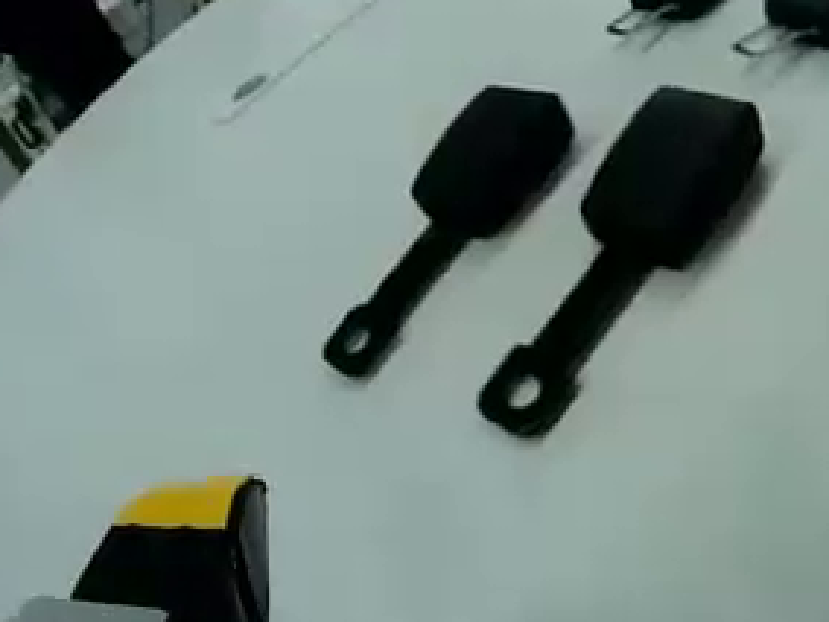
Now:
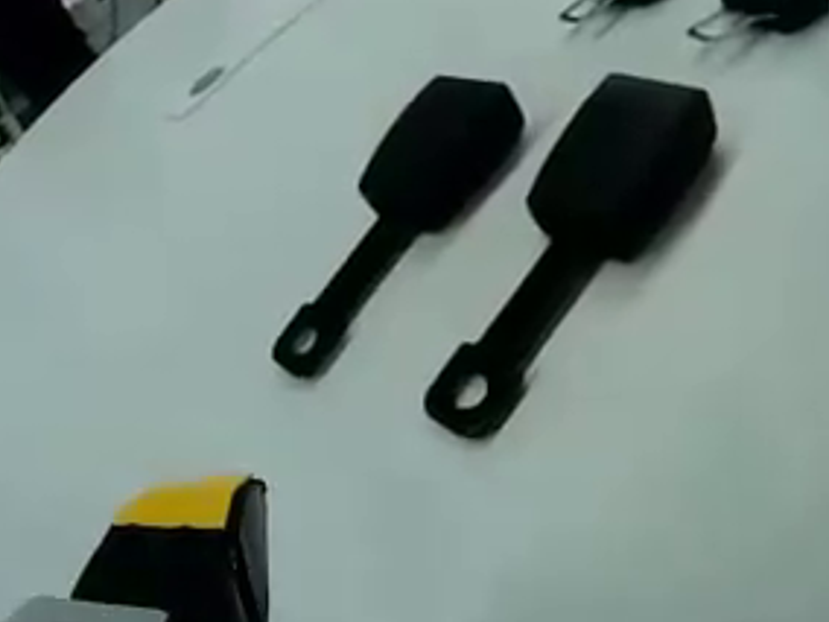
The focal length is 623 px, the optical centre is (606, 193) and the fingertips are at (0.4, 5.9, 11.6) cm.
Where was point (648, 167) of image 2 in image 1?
[696, 179]
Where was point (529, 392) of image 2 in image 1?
[581, 394]
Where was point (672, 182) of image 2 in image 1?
[720, 193]
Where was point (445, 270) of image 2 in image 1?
[497, 274]
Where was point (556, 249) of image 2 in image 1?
[607, 255]
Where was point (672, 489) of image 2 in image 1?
[721, 489]
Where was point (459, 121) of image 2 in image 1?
[509, 129]
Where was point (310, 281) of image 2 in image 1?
[360, 285]
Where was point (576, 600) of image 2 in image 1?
[624, 598]
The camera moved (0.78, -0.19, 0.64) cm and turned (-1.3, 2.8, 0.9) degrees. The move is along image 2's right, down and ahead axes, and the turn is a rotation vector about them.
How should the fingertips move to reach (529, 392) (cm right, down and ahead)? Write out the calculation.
In image 1: (581, 394)
Lens distortion: small
With the camera's turn undone = (581, 394) rotated by (1.3, -2.8, -0.9) degrees = (554, 380)
Shift in x = 554 - 529 = 25 px
Pixels from centre = 554 - 606 = -52 px
Depth = (focal length · move right - pixels from centre · move ahead) / shift = (623 · 0.78 - (-52) · 0.64) / 25 = (485.94 - (-33.28)) / 25 = 519.22 / 25 = 20.8 cm
Right of the camera ≈ -2.7 cm
Down from the camera ≈ 6.9 cm
Offset = (right, down, depth) - fingertips = (-2.7, 6.9, 20.8) - (0.4, 5.9, 11.6) = (-3.1, 1.0, 9.2) cm
Is that point where the fingertips would close? no
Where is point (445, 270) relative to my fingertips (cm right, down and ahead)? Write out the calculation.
In image 1: (497, 274)
Lens distortion: too large to triangulate
Depth by eye ≈ 24.8 cm
Right of the camera ≈ -6.6 cm
Down from the camera ≈ 3.1 cm
Offset = (right, down, depth) - fingertips = (-6.6, 3.1, 24.8) - (0.4, 5.9, 11.6) = (-7.0, -2.8, 13.2) cm
Is that point where the fingertips would close? no
